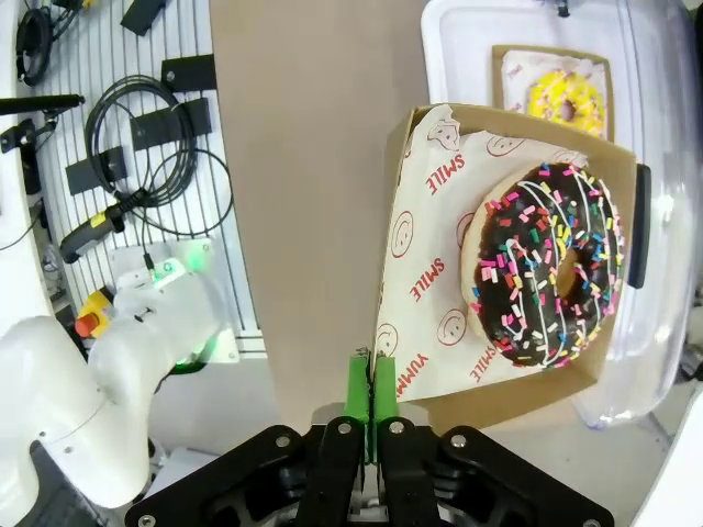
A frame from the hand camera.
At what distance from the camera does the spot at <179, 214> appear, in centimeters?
I'd estimate 63.8 centimeters.

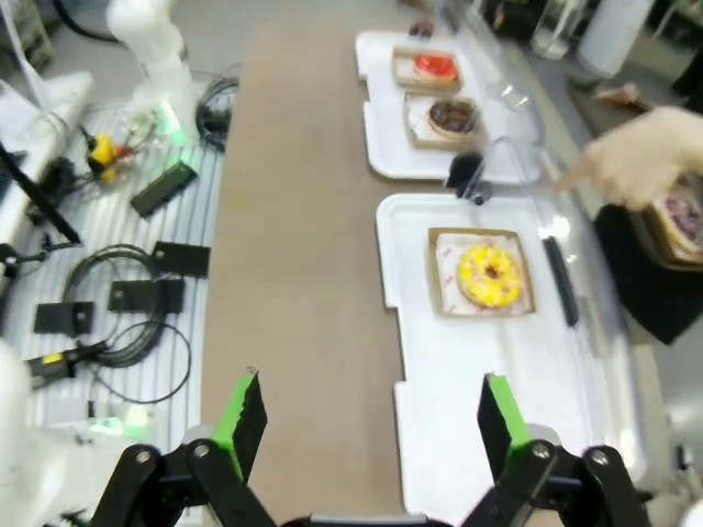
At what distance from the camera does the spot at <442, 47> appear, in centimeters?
I'd estimate 82.6 centimeters.

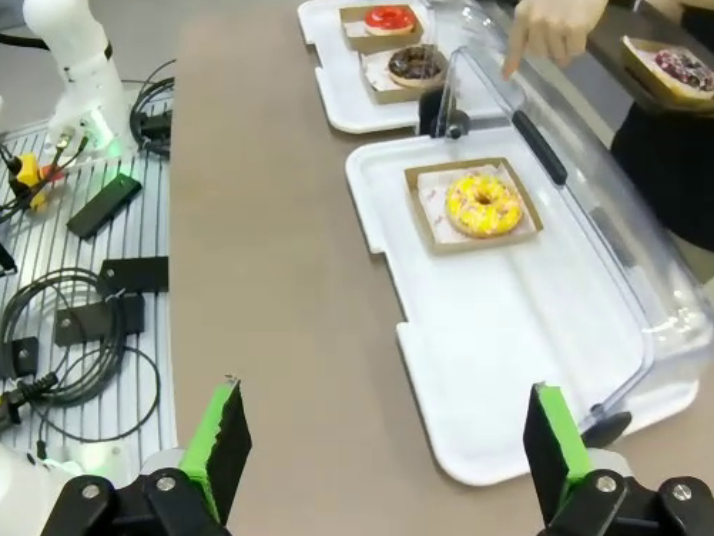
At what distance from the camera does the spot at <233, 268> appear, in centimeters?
I'd estimate 60.3 centimeters.

